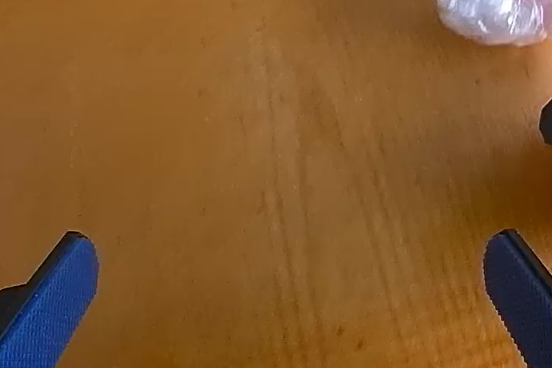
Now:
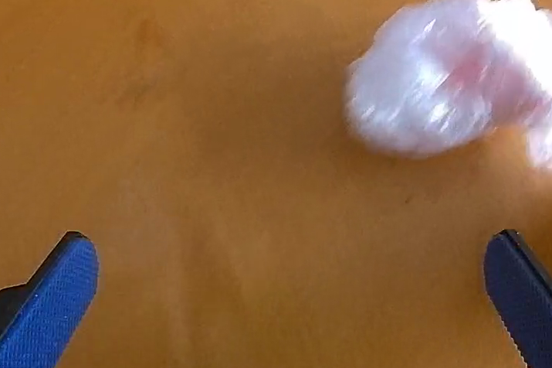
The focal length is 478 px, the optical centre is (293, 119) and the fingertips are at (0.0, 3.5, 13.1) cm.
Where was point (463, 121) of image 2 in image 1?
[523, 18]
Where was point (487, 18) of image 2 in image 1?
out of view
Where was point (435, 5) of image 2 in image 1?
out of view
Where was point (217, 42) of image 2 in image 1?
out of view
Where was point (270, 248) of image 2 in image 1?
[369, 102]
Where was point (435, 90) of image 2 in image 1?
out of view
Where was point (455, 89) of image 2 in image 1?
out of view
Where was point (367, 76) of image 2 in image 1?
out of view
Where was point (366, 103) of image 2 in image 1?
out of view
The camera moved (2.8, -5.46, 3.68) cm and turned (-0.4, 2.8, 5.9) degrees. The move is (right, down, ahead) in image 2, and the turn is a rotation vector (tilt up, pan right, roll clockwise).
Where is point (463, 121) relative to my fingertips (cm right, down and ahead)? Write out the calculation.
Match in image 1: (523, 18)
Lens distortion: too large to triangulate
Depth ≈ 15.7 cm
Right of the camera ≈ 5.9 cm
Down from the camera ≈ 0.0 cm
From the fingertips = (right, down, depth) − fingertips = (5.9, 0.0, 15.7) − (0.0, 3.5, 13.1) = (5.9, -3.5, 2.6) cm
Would closing now pinch that exact spot? no
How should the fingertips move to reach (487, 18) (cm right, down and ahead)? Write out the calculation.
Match in image 1: out of view, so can't triangulate
Depth ≈ 15.0 cm
Right of the camera ≈ 6.6 cm
Down from the camera ≈ -3.4 cm
From the fingertips = (right, down, depth) − fingertips = (6.6, -3.4, 15.0) − (0.0, 3.5, 13.1) = (6.6, -6.9, 1.9) cm
Would closing now pinch that exact spot? no
